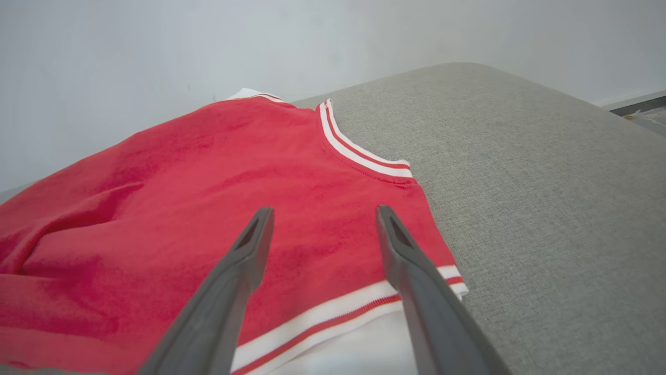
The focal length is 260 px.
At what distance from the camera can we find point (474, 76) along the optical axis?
33.6cm

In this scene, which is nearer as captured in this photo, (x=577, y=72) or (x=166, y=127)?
(x=166, y=127)

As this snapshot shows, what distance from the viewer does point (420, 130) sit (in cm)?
24.3

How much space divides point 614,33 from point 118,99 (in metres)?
1.11

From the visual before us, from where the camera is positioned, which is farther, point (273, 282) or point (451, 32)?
point (451, 32)

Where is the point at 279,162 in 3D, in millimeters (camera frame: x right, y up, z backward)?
(-49, 40, -226)

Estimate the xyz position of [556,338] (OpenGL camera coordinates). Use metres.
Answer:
(0.101, -0.060, -0.113)

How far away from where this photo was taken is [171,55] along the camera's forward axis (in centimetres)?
45.2

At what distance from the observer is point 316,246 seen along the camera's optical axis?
0.514 feet

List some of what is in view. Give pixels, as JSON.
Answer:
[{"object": "striped cuff band", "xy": [333, 313]}]

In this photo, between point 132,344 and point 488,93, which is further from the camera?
point 488,93

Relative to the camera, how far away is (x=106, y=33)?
413 millimetres

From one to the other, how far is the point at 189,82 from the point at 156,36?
0.08 metres

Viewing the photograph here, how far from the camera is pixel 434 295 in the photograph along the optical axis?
7.0 centimetres

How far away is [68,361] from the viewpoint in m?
0.13

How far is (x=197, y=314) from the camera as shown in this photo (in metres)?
0.06

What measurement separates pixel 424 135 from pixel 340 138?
0.08 m

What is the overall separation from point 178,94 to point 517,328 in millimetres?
610
